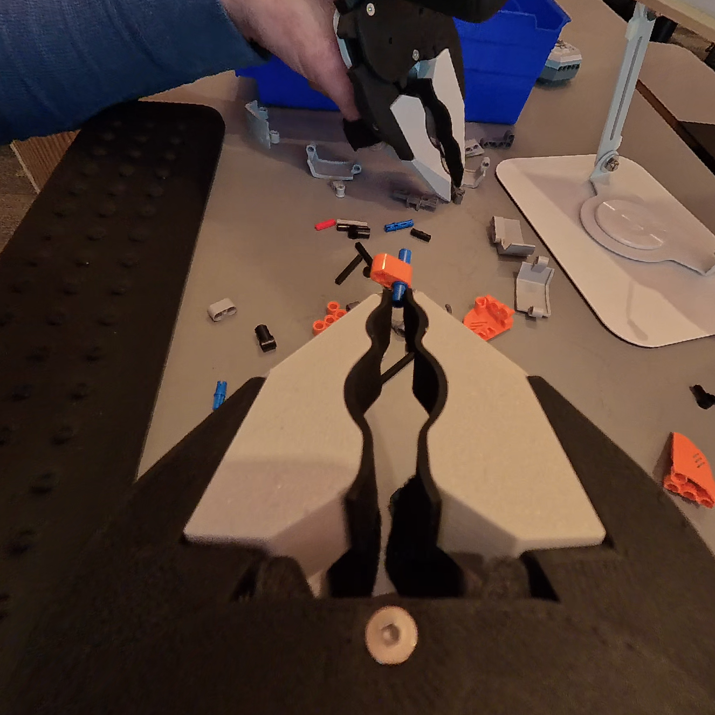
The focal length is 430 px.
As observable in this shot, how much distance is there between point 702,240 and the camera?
13.64 inches

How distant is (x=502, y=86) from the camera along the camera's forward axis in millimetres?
402

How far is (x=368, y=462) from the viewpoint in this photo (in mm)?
77

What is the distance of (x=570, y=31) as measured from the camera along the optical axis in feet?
2.090

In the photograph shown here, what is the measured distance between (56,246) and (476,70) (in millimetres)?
375

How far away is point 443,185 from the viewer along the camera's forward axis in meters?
0.336

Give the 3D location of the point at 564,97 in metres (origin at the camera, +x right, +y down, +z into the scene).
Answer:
(0.254, -0.319, 0.491)

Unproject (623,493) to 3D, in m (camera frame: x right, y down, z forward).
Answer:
(0.043, 0.022, 0.068)

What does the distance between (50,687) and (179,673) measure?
0.016 m

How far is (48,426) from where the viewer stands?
0.207m

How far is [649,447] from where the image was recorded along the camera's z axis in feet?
0.788

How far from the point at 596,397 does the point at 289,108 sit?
1.249ft

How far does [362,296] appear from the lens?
0.292m

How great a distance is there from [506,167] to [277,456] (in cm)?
39.8

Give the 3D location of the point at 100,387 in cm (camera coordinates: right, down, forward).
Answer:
(-12.0, 1.3, 22.0)

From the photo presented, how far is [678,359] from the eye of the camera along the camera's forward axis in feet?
0.909

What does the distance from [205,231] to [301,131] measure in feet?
0.519
